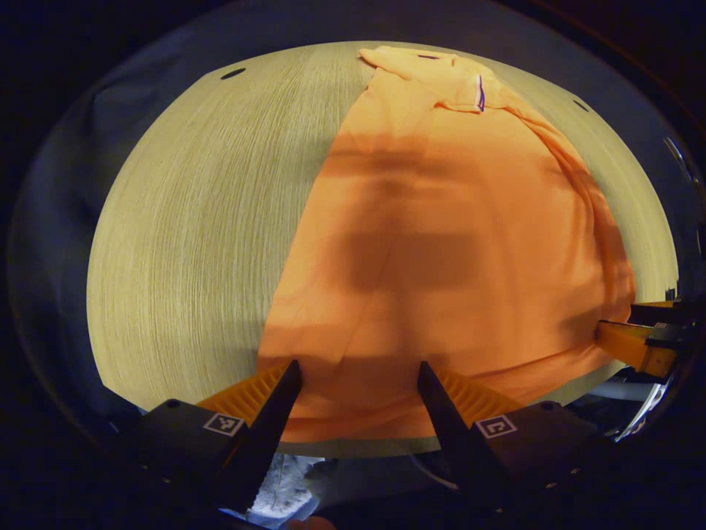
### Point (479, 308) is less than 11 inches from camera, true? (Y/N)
Y

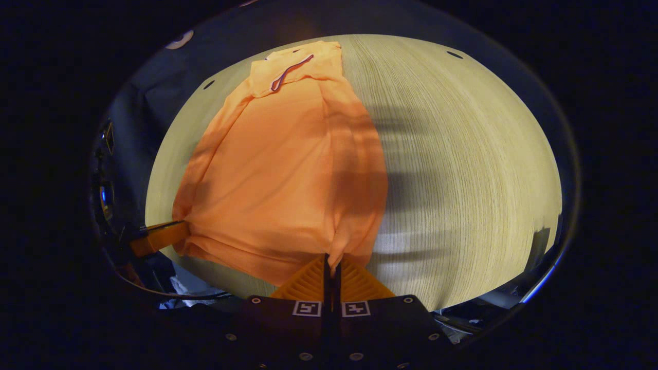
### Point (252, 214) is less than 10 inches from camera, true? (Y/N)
Y

